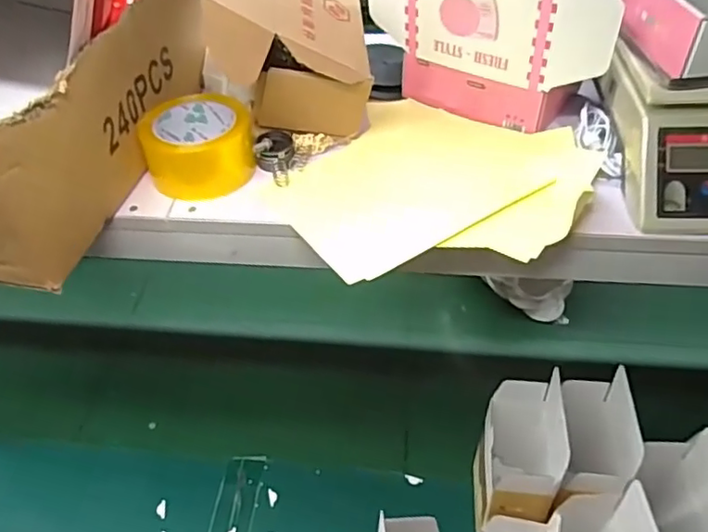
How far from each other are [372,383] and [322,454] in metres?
0.144

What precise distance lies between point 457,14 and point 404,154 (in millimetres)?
168

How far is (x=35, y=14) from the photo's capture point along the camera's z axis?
630mm

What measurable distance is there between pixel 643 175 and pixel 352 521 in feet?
1.823

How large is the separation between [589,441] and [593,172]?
0.353 metres

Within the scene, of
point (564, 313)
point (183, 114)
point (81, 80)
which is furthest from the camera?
point (564, 313)

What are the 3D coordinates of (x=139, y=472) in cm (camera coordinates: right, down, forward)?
(-30.8, 29.6, 83.9)

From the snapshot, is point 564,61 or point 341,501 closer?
point 564,61

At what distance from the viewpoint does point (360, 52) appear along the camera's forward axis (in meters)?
0.581

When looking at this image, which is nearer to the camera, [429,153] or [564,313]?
[429,153]

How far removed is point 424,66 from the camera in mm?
635

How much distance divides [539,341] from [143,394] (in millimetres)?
681

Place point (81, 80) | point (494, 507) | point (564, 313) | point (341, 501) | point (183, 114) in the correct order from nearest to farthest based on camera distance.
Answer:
point (81, 80), point (183, 114), point (494, 507), point (341, 501), point (564, 313)

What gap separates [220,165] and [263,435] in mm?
476

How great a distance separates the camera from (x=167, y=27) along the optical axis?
582 millimetres

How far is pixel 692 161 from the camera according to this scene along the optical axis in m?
0.515

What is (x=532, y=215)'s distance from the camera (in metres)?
0.526

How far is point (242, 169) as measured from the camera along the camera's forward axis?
567 millimetres

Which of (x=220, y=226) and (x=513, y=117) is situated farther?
(x=513, y=117)

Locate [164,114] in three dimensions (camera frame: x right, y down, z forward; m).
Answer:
(-0.191, -0.152, 0.579)

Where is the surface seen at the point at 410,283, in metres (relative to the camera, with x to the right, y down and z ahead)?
(0.097, 0.029, 1.048)

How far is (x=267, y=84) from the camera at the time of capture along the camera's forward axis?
54.2 centimetres

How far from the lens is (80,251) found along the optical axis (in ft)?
1.619
